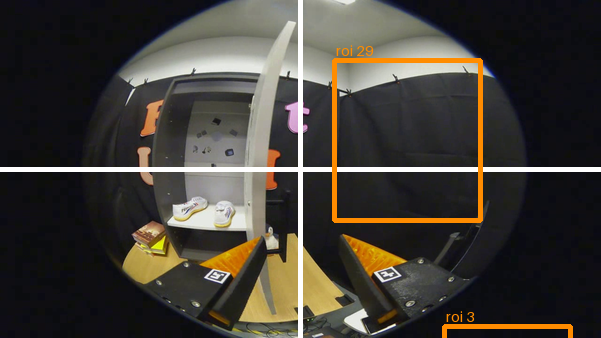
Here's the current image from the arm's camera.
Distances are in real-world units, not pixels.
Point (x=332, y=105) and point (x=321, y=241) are 1.287 meters apart.
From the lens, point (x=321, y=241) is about 1.211 meters away.
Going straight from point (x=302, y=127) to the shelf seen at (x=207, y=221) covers 0.867 meters.
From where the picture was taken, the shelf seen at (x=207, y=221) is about 0.463 meters away.
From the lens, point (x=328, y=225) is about 1.204 meters away.
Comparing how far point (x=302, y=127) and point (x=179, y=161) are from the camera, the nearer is point (x=179, y=161).
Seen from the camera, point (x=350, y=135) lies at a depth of 1.051 meters.
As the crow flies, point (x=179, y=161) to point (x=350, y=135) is 1.070 meters.
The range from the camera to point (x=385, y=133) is 0.782 meters.
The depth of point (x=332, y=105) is 1.065 meters.
